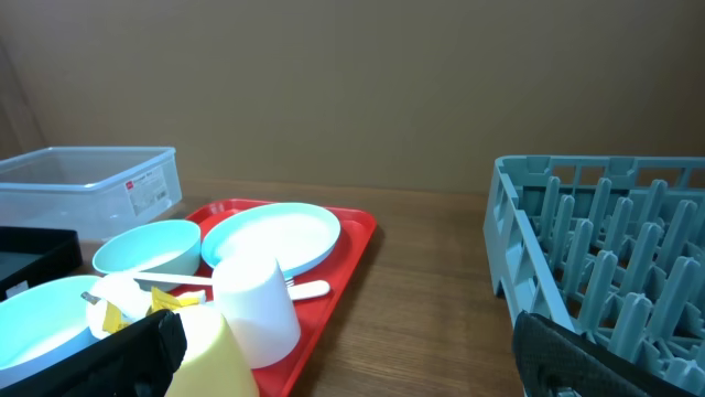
What's the distance to pixel 512,152 from the camera position? Use a full sentence.
Pixel 512,152 lies at roughly 56.7 centimetres from the camera.
What's the distance to pixel 209,350 from the camera position? Use a full sentence.
Pixel 209,350 lies at roughly 23.1 centimetres from the camera.
What's the distance to pixel 586,335 from the camera position? Use a full sentence.
Pixel 586,335 lies at roughly 30.2 centimetres from the camera.
What's the distance to pixel 556,246 from the camera position? Use a full sentence.
Pixel 556,246 lies at roughly 39.0 centimetres from the camera.
